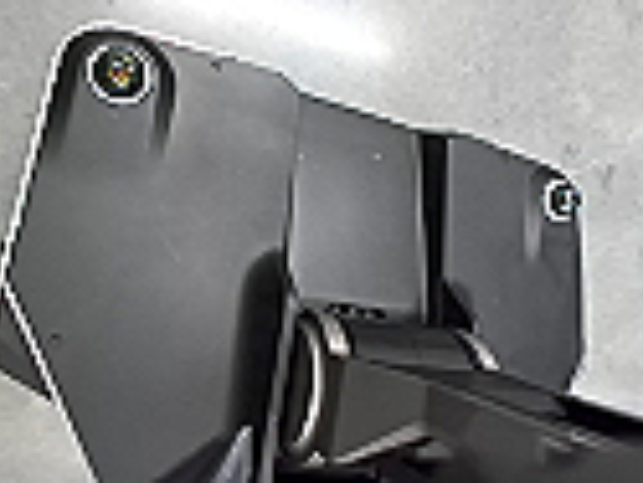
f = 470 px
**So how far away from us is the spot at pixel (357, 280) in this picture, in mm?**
around 515 mm

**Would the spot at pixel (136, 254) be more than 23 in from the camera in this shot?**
no

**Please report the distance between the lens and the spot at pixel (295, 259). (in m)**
around 0.485 m

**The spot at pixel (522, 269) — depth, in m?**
around 0.585 m

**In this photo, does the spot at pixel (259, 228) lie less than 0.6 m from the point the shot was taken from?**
yes

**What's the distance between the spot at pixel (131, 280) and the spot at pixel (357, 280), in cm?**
around 23.5 cm

